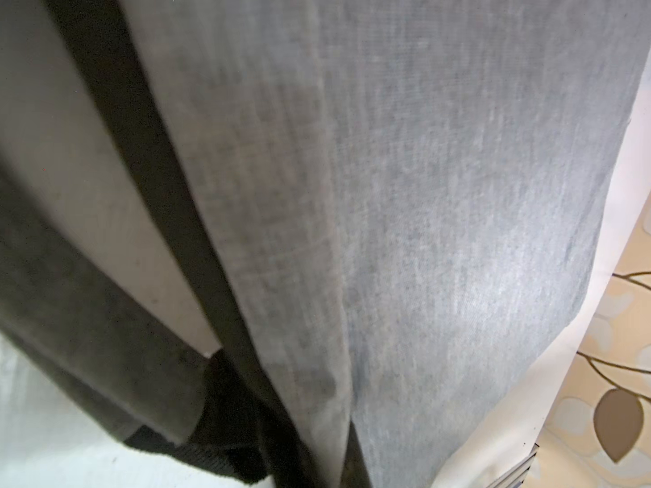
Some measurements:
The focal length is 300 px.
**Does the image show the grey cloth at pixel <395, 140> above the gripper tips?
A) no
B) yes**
B

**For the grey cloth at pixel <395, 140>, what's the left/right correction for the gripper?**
Right: 18 mm

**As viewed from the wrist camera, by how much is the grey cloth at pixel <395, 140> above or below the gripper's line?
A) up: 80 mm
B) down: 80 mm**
A

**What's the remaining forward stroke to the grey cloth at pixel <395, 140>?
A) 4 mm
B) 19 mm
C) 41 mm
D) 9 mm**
B

